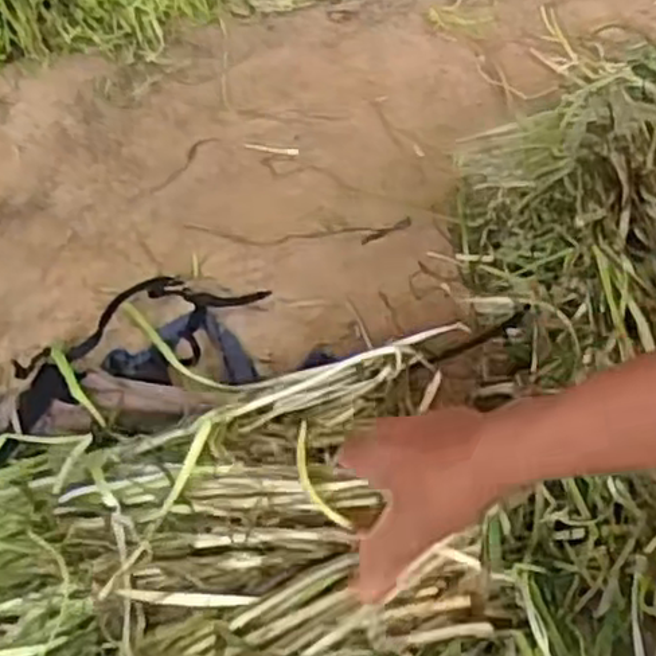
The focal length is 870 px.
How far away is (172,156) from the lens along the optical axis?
1.057m

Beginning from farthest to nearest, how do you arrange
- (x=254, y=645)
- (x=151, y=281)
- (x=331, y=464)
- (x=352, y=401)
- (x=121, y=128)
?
(x=121, y=128), (x=151, y=281), (x=352, y=401), (x=331, y=464), (x=254, y=645)

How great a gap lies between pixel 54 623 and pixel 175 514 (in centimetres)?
9.4

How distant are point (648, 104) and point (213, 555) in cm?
49.5

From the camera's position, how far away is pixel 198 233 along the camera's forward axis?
3.193 ft

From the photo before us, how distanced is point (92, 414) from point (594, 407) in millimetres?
491

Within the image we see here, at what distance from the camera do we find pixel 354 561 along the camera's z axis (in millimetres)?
586

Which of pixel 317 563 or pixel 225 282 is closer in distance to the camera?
pixel 317 563

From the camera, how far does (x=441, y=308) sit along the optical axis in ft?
2.877

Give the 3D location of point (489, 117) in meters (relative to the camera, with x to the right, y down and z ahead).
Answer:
(0.204, -0.265, 1.068)

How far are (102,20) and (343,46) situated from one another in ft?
1.074

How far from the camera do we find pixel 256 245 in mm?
953

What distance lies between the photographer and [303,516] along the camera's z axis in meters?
0.607

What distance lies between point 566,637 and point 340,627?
0.494 ft

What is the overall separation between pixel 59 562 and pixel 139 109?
0.684 m

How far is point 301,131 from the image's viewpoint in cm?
107.7

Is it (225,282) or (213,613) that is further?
(225,282)

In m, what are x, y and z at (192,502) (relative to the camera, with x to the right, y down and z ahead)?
(-0.090, 0.117, 0.626)

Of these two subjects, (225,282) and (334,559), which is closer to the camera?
(334,559)

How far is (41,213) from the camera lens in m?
1.012

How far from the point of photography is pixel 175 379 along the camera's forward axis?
2.716 ft

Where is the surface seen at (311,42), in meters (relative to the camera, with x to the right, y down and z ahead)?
(-0.025, -0.413, 1.236)

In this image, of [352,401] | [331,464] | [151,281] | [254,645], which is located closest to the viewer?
[254,645]
